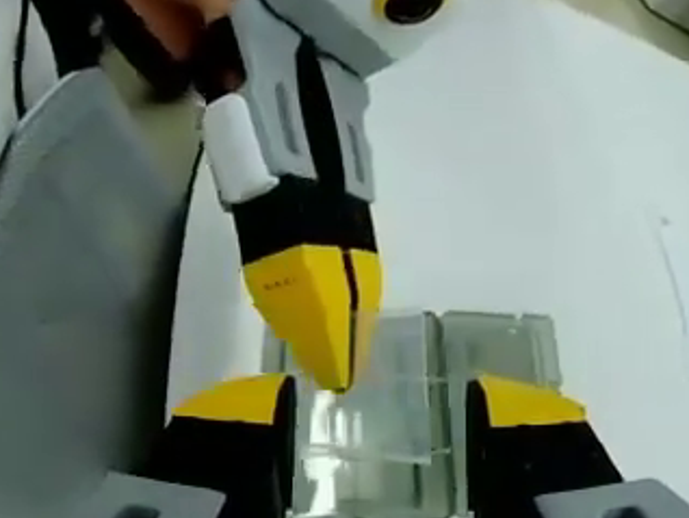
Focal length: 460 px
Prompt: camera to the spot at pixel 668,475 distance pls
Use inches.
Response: Around 14.3 in.

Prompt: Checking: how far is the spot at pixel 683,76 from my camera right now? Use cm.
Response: Its depth is about 75.9 cm.

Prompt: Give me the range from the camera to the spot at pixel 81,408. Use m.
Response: It's 0.260 m away.

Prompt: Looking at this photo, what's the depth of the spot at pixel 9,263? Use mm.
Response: I'd estimate 208 mm.

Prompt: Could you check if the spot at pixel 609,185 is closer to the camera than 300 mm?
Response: Nope.

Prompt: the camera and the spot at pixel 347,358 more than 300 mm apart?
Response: Nope.

